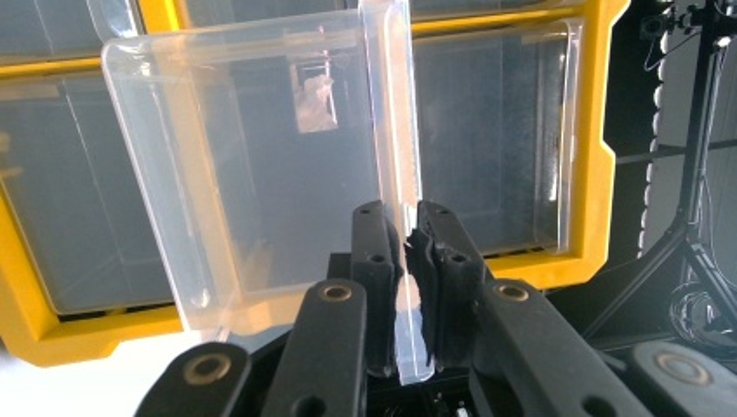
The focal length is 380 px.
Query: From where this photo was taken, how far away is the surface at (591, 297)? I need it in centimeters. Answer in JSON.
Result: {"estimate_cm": 128.2}
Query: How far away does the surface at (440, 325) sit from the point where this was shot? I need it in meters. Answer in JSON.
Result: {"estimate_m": 0.082}
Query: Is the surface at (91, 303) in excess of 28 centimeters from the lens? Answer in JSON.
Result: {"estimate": false}
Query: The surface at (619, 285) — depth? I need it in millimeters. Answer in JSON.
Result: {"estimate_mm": 1270}
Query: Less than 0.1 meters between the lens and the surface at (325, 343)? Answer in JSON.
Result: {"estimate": true}
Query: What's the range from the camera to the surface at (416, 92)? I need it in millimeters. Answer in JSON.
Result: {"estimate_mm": 175}
